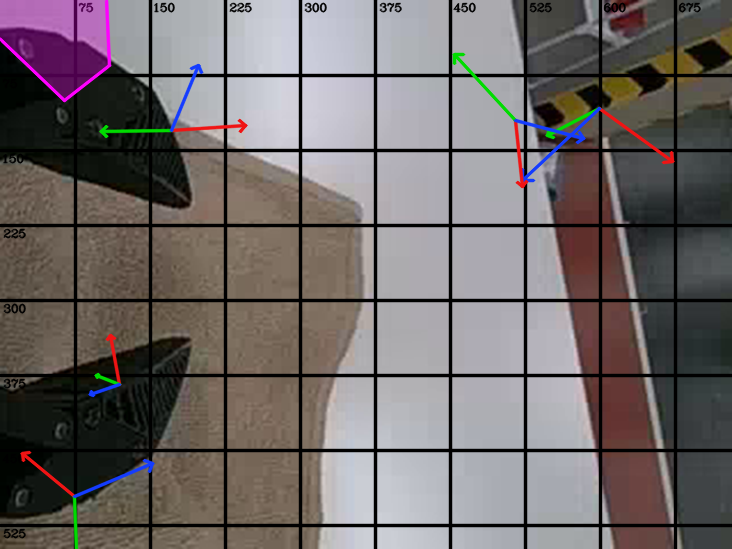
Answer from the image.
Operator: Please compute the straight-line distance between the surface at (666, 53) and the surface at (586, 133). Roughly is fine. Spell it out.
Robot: seventy-seven centimetres
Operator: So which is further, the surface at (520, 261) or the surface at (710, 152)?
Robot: the surface at (710, 152)
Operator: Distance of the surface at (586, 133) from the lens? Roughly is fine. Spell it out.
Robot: two hundred forty-five centimetres
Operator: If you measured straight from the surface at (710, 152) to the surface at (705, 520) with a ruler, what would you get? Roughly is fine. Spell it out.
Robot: three hundred eleven centimetres
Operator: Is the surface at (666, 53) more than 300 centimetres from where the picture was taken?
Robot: no
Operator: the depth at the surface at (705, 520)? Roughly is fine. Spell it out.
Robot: three hundred fourteen centimetres
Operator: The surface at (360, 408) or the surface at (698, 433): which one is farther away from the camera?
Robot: the surface at (698, 433)
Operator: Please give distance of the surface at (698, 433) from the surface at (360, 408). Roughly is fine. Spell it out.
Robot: three hundred eighty-two centimetres
